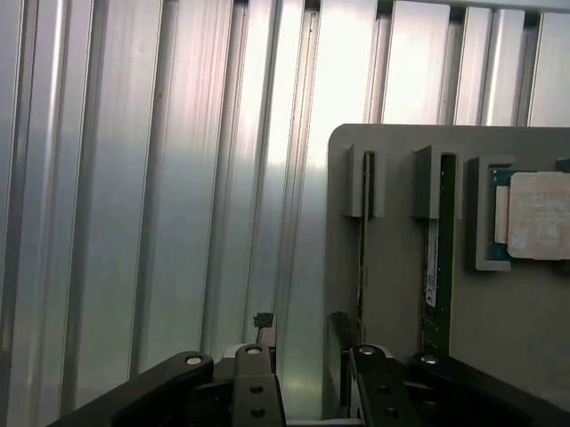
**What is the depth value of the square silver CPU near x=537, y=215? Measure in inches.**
6.7 in

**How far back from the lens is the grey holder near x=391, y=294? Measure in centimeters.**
18.7 cm

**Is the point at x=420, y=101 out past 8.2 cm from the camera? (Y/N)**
Y

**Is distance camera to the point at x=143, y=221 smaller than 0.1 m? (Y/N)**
N

